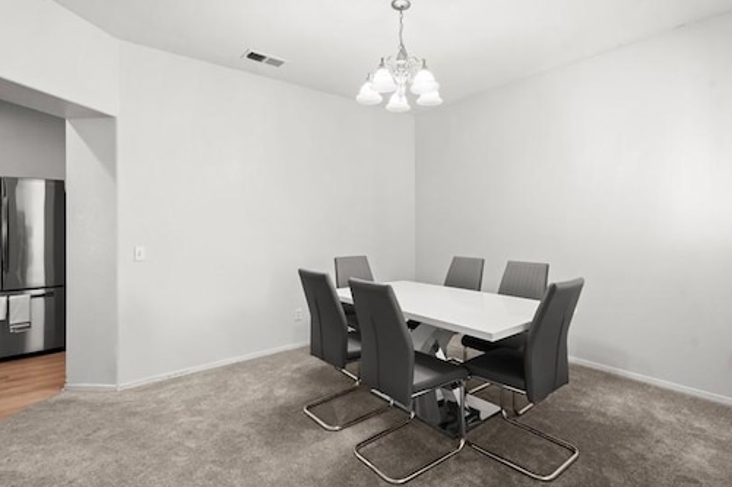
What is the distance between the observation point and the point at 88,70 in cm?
321

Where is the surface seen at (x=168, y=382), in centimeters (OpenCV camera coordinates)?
(-167, 117, 372)

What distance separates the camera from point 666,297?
10.7 feet

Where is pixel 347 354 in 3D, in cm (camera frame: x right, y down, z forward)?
(-11, 71, 271)

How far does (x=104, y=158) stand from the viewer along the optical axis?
3533mm

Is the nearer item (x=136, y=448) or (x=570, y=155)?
(x=136, y=448)

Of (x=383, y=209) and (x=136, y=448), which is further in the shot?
(x=383, y=209)

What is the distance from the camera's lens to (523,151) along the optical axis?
426 centimetres

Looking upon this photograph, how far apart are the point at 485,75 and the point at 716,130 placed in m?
2.06

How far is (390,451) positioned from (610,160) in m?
3.02

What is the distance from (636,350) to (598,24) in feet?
8.78

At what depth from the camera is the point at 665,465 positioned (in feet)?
7.23

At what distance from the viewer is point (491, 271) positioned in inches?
184

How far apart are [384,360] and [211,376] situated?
2.21 m

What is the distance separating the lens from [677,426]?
2.63 metres

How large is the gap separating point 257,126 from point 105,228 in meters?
1.66

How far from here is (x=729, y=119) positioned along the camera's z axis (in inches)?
112

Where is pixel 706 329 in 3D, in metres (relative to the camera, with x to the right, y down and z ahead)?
(2.58, 0.65, 3.03)

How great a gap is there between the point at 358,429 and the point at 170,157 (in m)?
2.79

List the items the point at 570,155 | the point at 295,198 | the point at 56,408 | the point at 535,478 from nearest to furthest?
the point at 535,478, the point at 56,408, the point at 570,155, the point at 295,198

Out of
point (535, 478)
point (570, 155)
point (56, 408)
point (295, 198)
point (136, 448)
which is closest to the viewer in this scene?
point (535, 478)

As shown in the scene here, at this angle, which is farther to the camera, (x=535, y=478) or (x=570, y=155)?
(x=570, y=155)

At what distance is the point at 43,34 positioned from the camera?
2.84m
